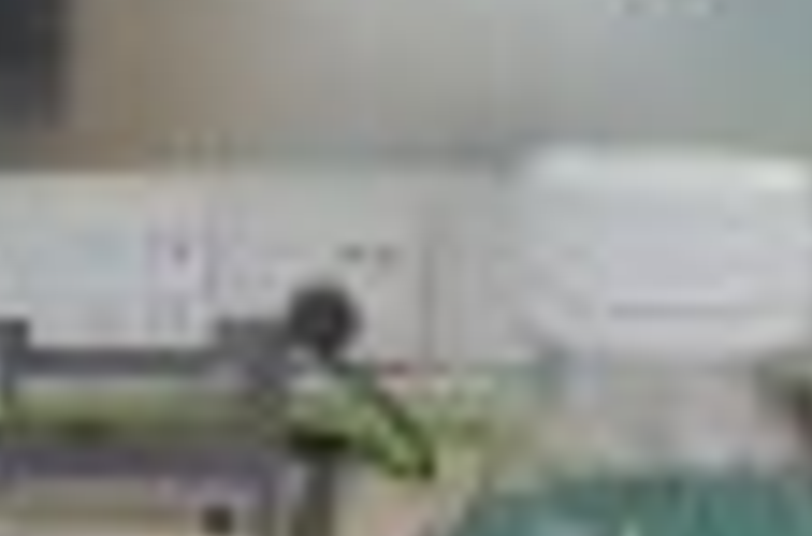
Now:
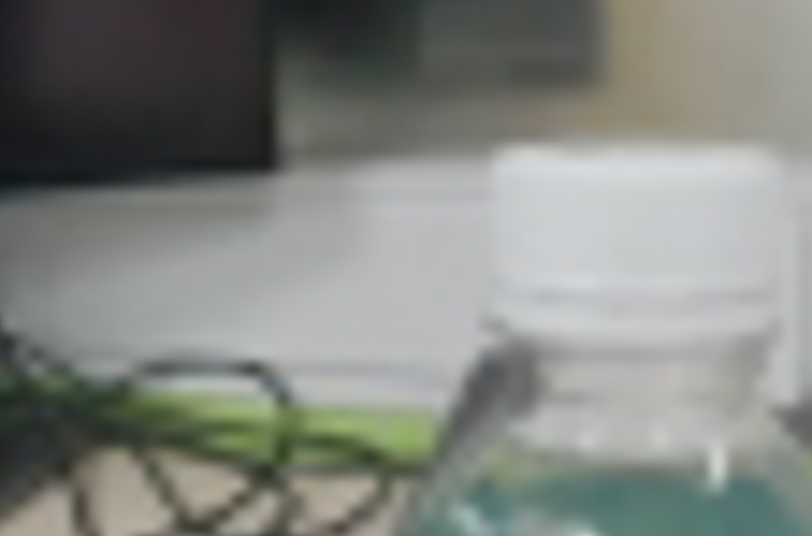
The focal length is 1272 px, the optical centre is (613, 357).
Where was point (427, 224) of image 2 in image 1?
out of view
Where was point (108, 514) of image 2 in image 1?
out of view
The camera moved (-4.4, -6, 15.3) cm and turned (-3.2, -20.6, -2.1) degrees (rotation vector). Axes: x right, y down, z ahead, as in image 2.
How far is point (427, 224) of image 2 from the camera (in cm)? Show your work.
Same point in image 1: out of view, so can't triangulate
Depth by eye ≈ 54.7 cm
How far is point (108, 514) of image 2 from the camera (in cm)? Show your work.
Same point in image 1: out of view, so can't triangulate
Depth by eye ≈ 54.7 cm
